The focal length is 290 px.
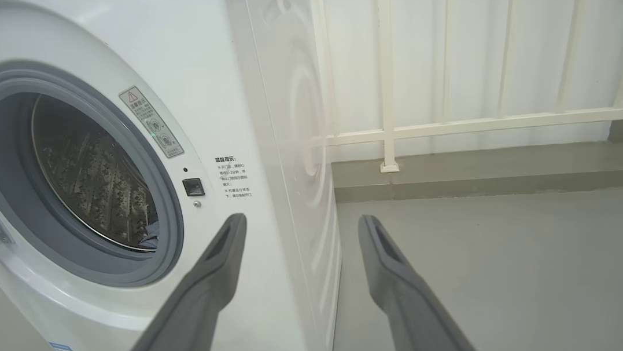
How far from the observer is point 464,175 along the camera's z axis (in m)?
1.018

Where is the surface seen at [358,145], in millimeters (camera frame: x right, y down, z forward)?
(183, -118, 1136)

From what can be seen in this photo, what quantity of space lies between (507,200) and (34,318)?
4.304ft

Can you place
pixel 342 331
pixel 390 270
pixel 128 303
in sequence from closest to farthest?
pixel 390 270 → pixel 128 303 → pixel 342 331

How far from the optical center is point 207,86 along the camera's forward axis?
243 mm

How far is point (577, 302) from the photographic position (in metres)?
0.603

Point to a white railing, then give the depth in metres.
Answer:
[479,121], 0.995 metres

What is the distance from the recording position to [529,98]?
0.982m

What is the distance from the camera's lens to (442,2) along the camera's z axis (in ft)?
2.926

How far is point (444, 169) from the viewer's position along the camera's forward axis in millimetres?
1063

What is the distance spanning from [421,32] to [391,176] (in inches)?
19.49

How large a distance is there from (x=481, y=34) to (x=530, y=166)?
18.78 inches

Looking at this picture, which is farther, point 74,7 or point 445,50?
point 445,50

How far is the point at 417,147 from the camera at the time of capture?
3.759 ft

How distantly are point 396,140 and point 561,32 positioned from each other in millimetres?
597

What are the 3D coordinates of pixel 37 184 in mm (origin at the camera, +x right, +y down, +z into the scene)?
(-453, 15, 424)

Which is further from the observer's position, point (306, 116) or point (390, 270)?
point (306, 116)

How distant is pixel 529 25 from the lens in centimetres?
88.9
